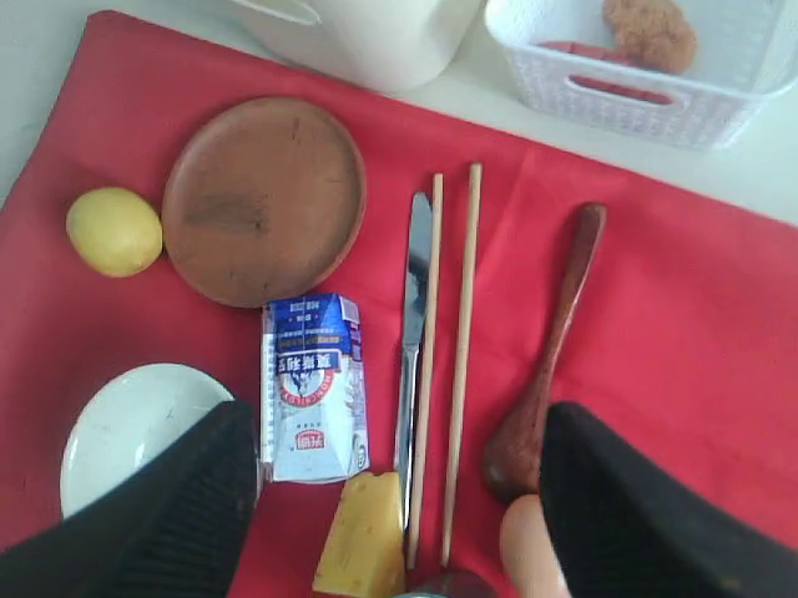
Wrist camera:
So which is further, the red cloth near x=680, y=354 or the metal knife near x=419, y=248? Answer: metal knife
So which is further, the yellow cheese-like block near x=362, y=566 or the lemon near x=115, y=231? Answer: lemon
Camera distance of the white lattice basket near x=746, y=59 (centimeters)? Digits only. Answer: 35.8
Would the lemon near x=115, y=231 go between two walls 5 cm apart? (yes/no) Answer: No
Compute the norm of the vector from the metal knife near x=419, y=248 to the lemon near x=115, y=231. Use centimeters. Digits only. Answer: 19.8
